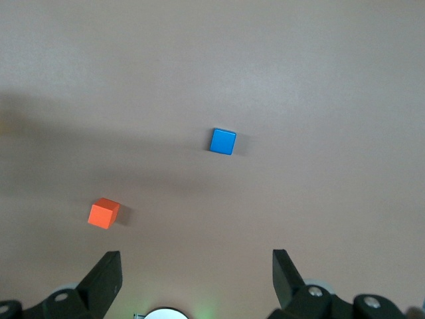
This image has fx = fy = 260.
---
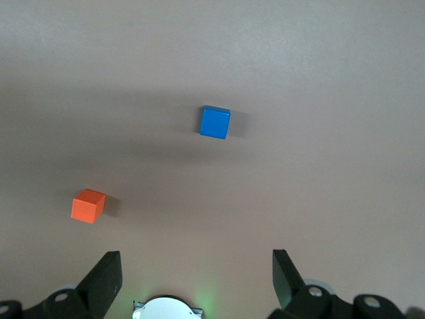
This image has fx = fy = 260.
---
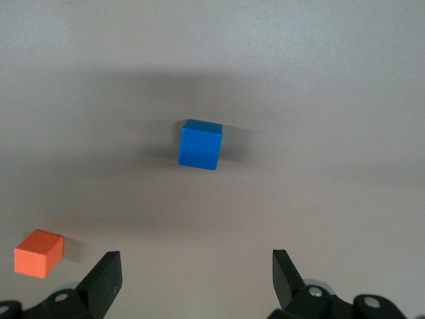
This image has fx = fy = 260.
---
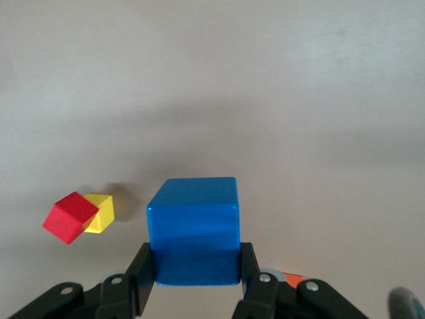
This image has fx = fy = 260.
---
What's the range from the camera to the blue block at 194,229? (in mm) I'd say 146 mm.
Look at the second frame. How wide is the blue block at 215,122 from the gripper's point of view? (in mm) 51 mm or so.
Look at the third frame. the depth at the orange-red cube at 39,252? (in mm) 405 mm, roughly.
